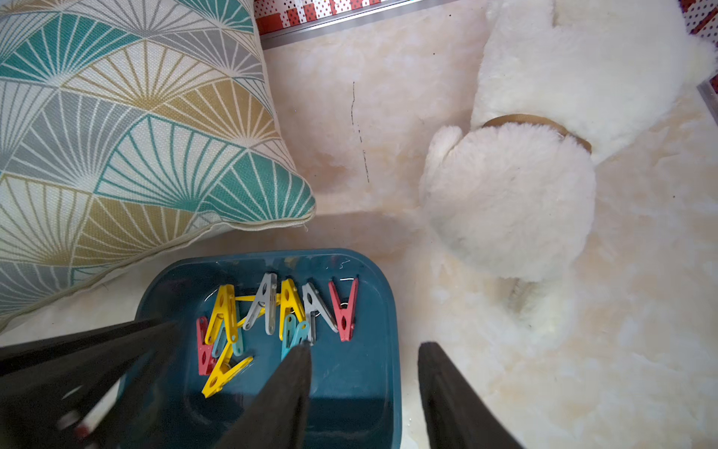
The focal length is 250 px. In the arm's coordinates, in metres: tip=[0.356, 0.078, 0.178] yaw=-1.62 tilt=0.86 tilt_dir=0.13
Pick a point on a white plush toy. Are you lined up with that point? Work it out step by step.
White plush toy: at (589, 64)
Where the gripper would land if lowered straight down: (389, 346)
Error right in the picture ≈ 0.151 m
Error up in the picture ≈ 0.174 m
Picture right, in the arm's axes = (cos(yaw), sin(yaw)) = (cos(-1.62), sin(-1.62)) = (-0.049, -0.999)
Picture up, in the arm's axes = (-sin(yaw), cos(yaw)) = (0.999, -0.049)
Move = error right · picture right + error up · picture up = 0.151 · (-0.049, -0.999) + 0.174 · (0.999, -0.049) = (0.166, -0.159) m
Goal = tip + move = (0.356, 0.078) + (0.166, -0.159) = (0.522, -0.081) m
Distance to move = √(0.166² + (-0.159)²) = 0.230 m
Lined up (within 0.02 m)? 0.230 ≥ 0.02, so no
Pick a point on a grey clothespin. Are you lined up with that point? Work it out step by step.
Grey clothespin: at (310, 295)
Where the gripper would land if lowered straight down: (389, 346)
Error right in the picture ≈ -0.089 m
Error up in the picture ≈ 0.042 m
Picture right, in the arm's axes = (cos(yaw), sin(yaw)) = (cos(-1.62), sin(-1.62)) = (-0.049, -0.999)
Picture up, in the arm's axes = (-sin(yaw), cos(yaw)) = (0.999, -0.049)
Move = error right · picture right + error up · picture up = -0.089 · (-0.049, -0.999) + 0.042 · (0.999, -0.049) = (0.046, 0.087) m
Goal = tip + move = (0.356, 0.078) + (0.046, 0.087) = (0.402, 0.165) m
Distance to move = √(0.046² + 0.087²) = 0.098 m
Lined up (within 0.02 m)? 0.098 ≥ 0.02, so no
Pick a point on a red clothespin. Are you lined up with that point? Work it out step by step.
Red clothespin: at (205, 359)
Where the gripper would land if lowered straight down: (389, 346)
Error right in the picture ≈ -0.202 m
Error up in the picture ≈ -0.019 m
Picture right, in the arm's axes = (cos(yaw), sin(yaw)) = (cos(-1.62), sin(-1.62)) = (-0.049, -0.999)
Picture up, in the arm's axes = (-sin(yaw), cos(yaw)) = (0.999, -0.049)
Move = error right · picture right + error up · picture up = -0.202 · (-0.049, -0.999) + (-0.019) · (0.999, -0.049) = (-0.009, 0.203) m
Goal = tip + move = (0.356, 0.078) + (-0.009, 0.203) = (0.347, 0.281) m
Distance to move = √((-0.009)² + 0.203²) = 0.203 m
Lined up (within 0.02 m)? 0.203 ≥ 0.02, so no
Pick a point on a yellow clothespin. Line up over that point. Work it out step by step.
Yellow clothespin: at (223, 375)
Where the gripper would land if lowered straight down: (389, 346)
Error right in the picture ≈ -0.178 m
Error up in the picture ≈ -0.032 m
Picture right, in the arm's axes = (cos(yaw), sin(yaw)) = (cos(-1.62), sin(-1.62)) = (-0.049, -0.999)
Picture up, in the arm's axes = (-sin(yaw), cos(yaw)) = (0.999, -0.049)
Move = error right · picture right + error up · picture up = -0.178 · (-0.049, -0.999) + (-0.032) · (0.999, -0.049) = (-0.023, 0.179) m
Goal = tip + move = (0.356, 0.078) + (-0.023, 0.179) = (0.333, 0.257) m
Distance to move = √((-0.023)² + 0.179²) = 0.180 m
Lined up before moving (within 0.02 m)? 0.180 ≥ 0.02, so no
